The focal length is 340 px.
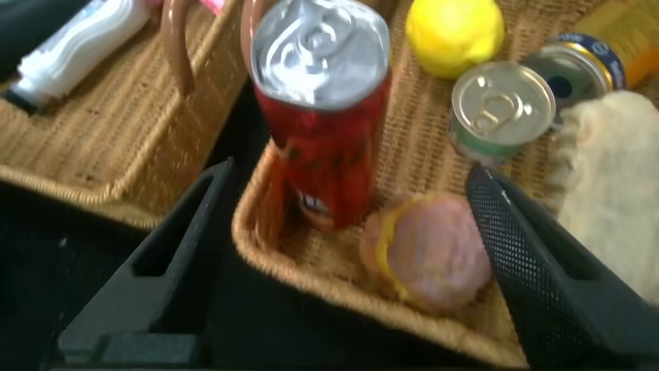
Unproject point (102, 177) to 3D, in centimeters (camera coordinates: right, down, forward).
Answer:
(-19.4, -1.0, 28.6)

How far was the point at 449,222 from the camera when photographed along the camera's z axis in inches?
7.10

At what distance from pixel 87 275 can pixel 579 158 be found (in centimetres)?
34.8

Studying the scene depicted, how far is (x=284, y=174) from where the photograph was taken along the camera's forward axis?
22.2 centimetres

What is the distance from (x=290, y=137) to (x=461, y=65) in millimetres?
166

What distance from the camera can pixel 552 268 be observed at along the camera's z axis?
80 millimetres

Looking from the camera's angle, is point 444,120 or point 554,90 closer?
point 554,90

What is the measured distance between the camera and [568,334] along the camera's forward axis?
73 millimetres

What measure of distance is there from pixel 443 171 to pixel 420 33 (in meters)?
0.103

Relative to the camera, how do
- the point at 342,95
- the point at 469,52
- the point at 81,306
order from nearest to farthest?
the point at 342,95 < the point at 469,52 < the point at 81,306

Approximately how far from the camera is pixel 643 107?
183mm

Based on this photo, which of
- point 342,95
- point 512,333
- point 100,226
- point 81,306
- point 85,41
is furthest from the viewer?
point 85,41

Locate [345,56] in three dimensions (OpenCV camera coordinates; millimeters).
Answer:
(6, -46, 116)

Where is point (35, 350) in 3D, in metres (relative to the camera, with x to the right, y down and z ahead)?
(-0.214, 0.119, 0.243)

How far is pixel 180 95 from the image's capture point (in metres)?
0.221

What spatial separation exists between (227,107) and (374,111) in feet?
0.667

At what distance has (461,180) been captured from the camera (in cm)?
25.0

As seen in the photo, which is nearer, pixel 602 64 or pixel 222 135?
pixel 602 64

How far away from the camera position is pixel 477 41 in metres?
0.228

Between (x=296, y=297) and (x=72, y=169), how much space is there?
23.0 centimetres

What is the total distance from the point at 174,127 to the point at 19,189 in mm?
184

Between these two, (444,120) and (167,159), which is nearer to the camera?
(167,159)

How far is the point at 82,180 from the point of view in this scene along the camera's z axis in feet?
0.940
